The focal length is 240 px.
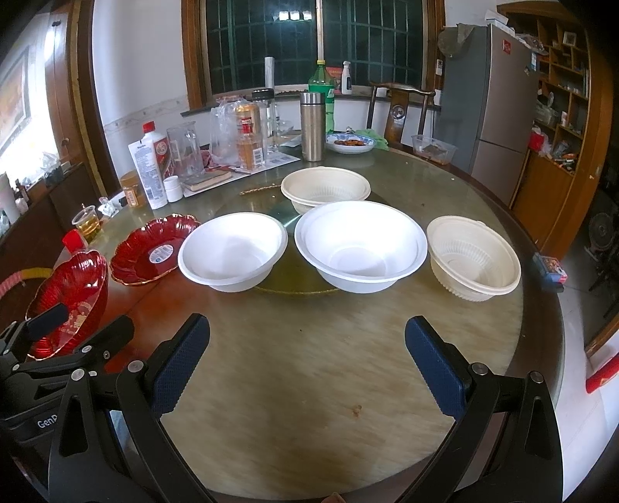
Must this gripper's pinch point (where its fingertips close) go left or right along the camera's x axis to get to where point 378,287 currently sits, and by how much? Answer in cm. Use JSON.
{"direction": "right", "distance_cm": 7.3}

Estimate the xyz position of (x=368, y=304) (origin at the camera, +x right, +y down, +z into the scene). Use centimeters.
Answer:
(7.8, 6.4, 28.9)

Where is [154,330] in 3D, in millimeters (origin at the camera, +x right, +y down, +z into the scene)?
(-201, 102, 257)

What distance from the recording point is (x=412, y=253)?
25.4cm

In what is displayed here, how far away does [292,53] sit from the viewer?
129.2cm

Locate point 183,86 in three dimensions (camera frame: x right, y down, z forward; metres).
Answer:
(-0.850, -1.154, 1.185)

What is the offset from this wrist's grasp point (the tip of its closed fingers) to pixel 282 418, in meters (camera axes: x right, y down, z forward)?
(-0.024, 0.122, 0.059)

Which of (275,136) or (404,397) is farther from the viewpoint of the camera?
(275,136)

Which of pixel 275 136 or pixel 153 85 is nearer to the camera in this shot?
pixel 275 136

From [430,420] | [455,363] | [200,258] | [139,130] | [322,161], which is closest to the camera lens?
[455,363]

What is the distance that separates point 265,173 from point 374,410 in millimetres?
522

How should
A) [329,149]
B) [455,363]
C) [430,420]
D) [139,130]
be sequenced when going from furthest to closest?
[139,130], [329,149], [430,420], [455,363]

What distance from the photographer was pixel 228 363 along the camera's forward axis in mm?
232

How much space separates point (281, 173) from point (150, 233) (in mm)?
331

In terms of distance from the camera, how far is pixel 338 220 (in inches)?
12.19

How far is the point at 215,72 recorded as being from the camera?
50.21 inches

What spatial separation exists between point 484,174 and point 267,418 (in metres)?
1.696

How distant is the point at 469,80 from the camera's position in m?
0.931

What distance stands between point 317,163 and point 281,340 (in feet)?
1.577

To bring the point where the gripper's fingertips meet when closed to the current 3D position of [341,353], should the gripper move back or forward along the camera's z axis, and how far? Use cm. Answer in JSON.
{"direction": "forward", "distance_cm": 11.2}

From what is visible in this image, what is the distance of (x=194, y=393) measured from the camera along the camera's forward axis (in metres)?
0.202

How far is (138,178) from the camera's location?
0.413m

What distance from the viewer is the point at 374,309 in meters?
0.282

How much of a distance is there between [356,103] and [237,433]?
5.931 ft

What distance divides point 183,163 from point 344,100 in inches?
53.62

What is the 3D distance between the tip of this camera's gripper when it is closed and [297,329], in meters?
0.146

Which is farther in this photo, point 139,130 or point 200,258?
point 139,130
